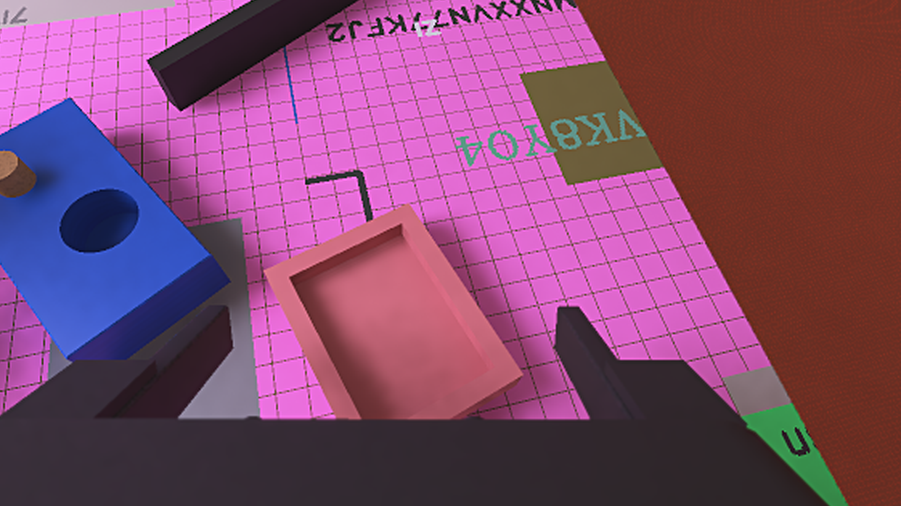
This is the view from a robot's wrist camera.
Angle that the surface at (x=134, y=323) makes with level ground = 89°
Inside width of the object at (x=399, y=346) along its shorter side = 4.5 cm
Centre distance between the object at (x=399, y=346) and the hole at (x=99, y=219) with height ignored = 10.7 cm
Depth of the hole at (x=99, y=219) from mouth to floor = 1.6 cm
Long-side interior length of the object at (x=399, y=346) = 6.3 cm
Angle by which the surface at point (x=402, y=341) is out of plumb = 90°
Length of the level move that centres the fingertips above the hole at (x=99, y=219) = 11.4 cm
